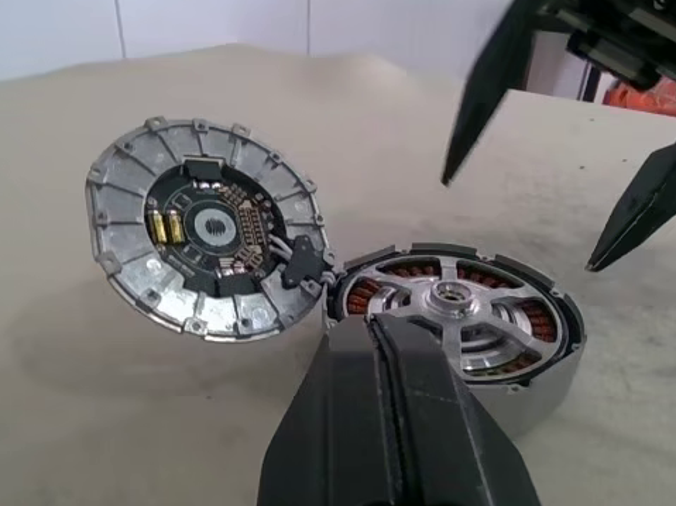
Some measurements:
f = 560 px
Given the spoked rotor seen at (455,309) and the point at (377,415), return the one closer to the camera. The point at (377,415).
Given the point at (498,384) and the point at (412,340), return the one closer to the camera. The point at (412,340).
Given the point at (52,368) and the point at (419,420), return the one closer to the camera. The point at (419,420).
Looking at this photo, what's the depth of the point at (267,188), in mm? Approximately 197 mm.
